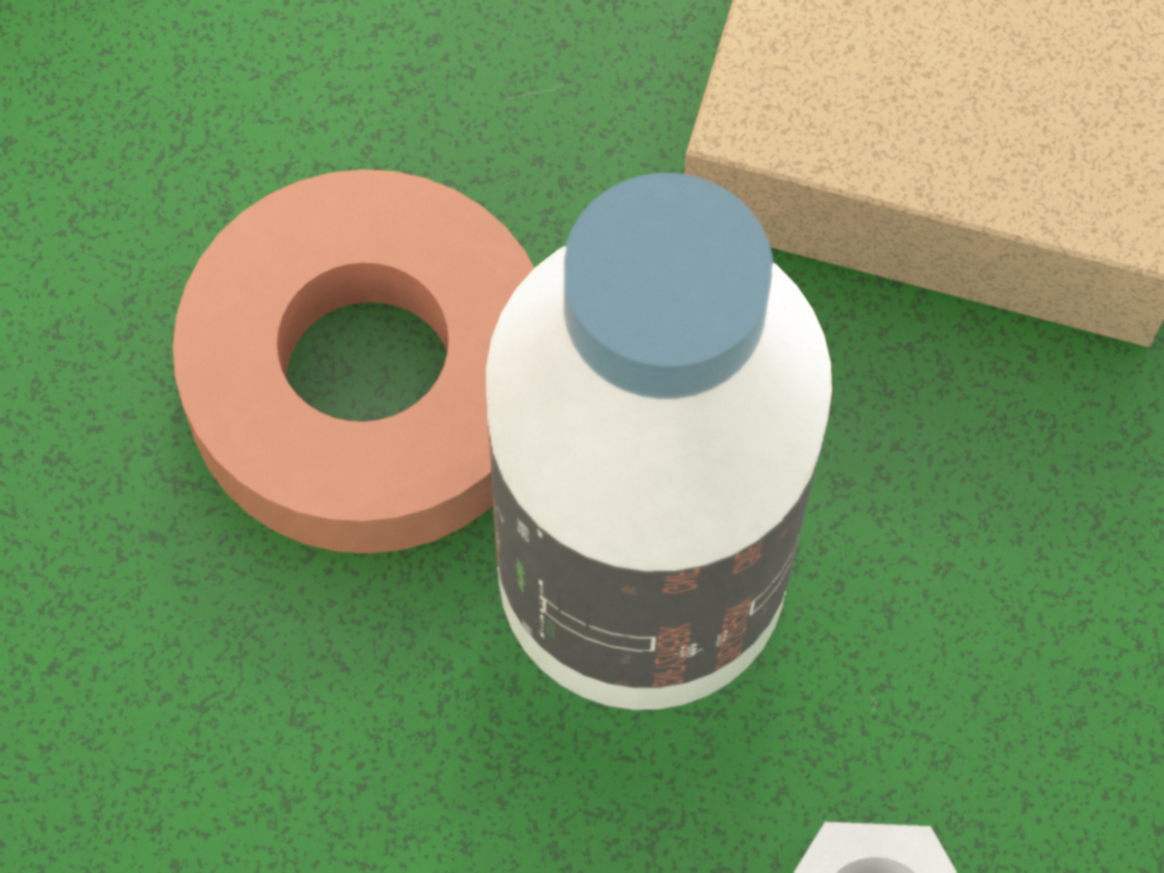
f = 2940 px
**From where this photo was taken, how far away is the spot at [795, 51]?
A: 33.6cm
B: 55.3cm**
B

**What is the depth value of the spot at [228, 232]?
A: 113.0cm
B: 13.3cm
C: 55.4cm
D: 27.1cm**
C

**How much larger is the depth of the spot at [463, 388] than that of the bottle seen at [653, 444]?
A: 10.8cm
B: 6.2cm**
A

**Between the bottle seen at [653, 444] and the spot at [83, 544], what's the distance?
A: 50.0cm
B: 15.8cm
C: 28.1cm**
B

